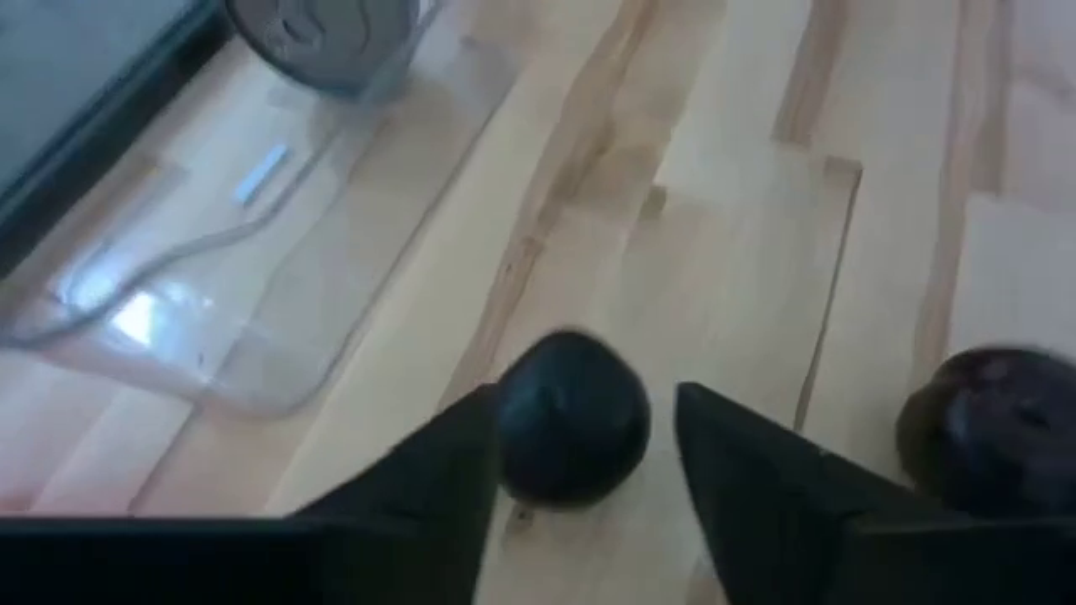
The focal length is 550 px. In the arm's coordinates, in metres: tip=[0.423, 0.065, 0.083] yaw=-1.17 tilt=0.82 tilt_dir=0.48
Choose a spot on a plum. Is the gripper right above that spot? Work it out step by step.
Plum: at (572, 441)
Spot straight below the gripper: (593, 455)
Offset right in the image ≈ -0.006 m
Offset up in the image ≈ 0.005 m
Image right, in the arm's axes = (cos(yaw), sin(yaw)) = (cos(-1.17), sin(-1.17)) = (0.390, -0.921)
Image up, in the arm's axes = (-sin(yaw), cos(yaw)) = (0.921, 0.390)
Move = offset right × image right + offset up × image up = -0.006 × (0.390, -0.921) + 0.005 × (0.921, 0.390) = (0.002, 0.007) m
New position = tip + move = (0.423, 0.065) + (0.002, 0.007) = (0.425, 0.072) m
Length of the move = √(0.002² + 0.007²) = 0.007 m
Lined up (within 0.02 m)? 0.007 < 0.02, so yes
